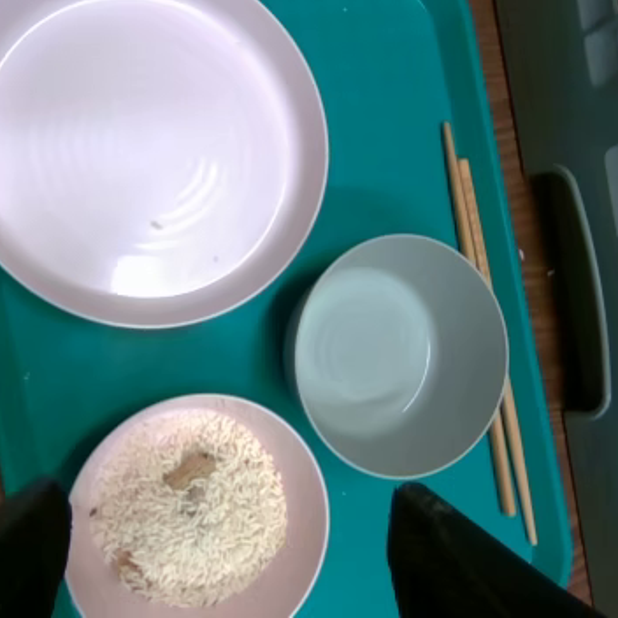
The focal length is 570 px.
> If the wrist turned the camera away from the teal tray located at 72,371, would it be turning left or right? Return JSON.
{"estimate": "right"}
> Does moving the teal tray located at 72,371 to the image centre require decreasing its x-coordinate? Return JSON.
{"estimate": "no"}
